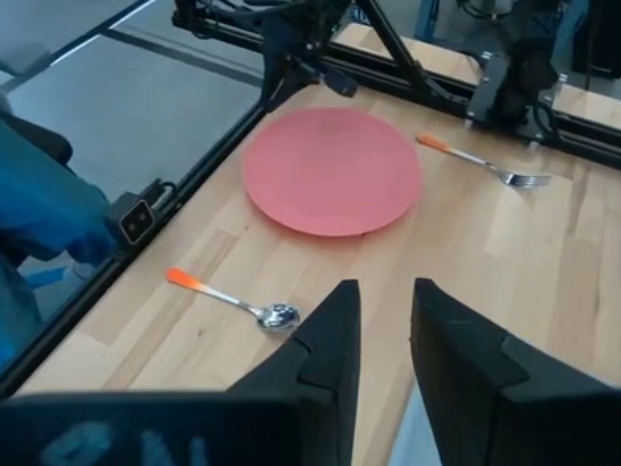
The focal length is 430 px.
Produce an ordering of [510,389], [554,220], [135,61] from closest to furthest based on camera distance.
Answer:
[510,389]
[554,220]
[135,61]

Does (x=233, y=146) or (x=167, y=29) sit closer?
(x=233, y=146)

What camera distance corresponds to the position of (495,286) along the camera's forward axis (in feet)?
1.65

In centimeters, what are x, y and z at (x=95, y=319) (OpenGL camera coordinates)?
(-23.3, -9.5, -48.0)

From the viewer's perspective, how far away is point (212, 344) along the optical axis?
0.46 meters

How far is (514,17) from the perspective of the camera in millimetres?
562

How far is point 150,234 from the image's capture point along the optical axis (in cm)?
53.9

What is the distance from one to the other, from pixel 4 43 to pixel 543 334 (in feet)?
4.27

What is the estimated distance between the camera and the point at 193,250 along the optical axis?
532mm

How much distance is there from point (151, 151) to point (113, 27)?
3.748 feet

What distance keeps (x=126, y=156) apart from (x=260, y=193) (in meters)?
1.60

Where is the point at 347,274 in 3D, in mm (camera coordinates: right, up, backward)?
(45, -50, -512)

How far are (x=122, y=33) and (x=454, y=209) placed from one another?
8.716 ft

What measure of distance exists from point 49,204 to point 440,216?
2.463ft

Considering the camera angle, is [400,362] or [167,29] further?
[167,29]

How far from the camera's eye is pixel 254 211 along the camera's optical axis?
0.57 m

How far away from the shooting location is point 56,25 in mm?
2560

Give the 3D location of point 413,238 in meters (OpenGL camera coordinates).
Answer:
(0.133, -0.008, -0.543)

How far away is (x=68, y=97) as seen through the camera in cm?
222.9

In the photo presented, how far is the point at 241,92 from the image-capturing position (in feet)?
7.41

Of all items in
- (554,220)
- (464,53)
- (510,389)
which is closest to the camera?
(510,389)

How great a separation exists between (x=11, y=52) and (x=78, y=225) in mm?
493

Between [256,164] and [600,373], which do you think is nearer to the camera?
[600,373]
